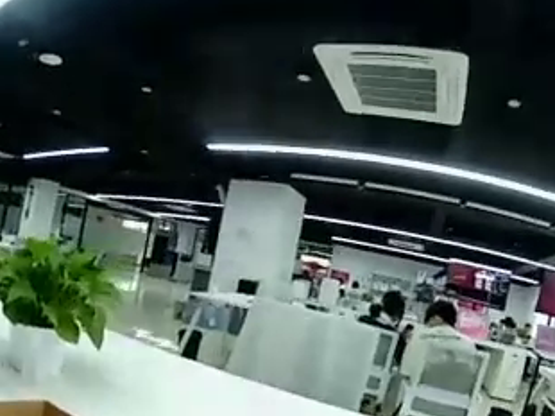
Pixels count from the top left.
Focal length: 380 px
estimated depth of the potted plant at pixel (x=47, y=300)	0.68 meters
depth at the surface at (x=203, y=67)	2.93 meters
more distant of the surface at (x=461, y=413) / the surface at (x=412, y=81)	the surface at (x=412, y=81)
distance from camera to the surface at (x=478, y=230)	5.01 meters
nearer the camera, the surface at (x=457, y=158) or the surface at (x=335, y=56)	the surface at (x=335, y=56)
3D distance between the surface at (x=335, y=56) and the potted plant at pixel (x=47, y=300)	2.17 meters
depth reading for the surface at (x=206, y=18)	2.30 meters
